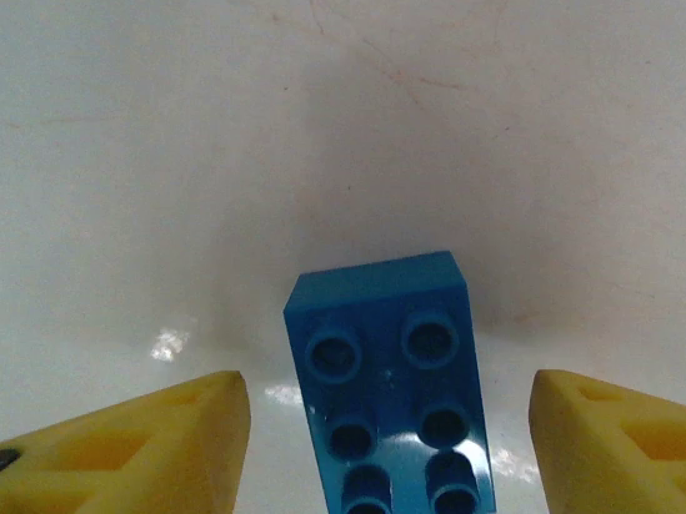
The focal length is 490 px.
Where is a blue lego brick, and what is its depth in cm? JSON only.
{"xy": [381, 336], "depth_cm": 8.4}
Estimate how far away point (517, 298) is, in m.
0.103
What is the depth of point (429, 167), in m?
0.097
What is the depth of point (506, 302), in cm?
10.3
